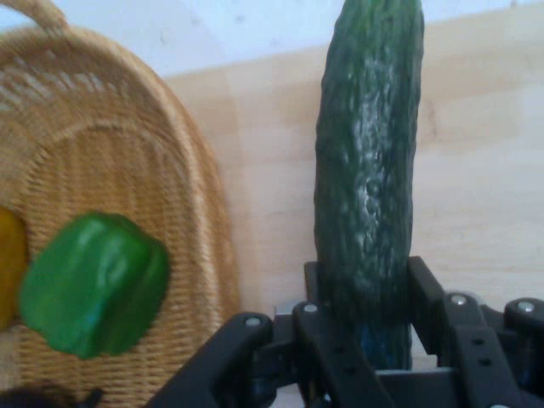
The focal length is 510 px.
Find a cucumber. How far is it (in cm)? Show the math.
Pixel: (371, 84)
Opposite edges: (316, 181), (412, 184)
Size in the image = √((412 − 316)² + (184 − 181)²) = 96 px
Physical size ≈ 3.3 cm
Depth = focal length × physical size ÷ size in the image = 510 × 3.3 ÷ 96 = 17.5 cm
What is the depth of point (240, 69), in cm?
34.4
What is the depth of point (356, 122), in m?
0.171
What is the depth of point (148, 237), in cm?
33.3
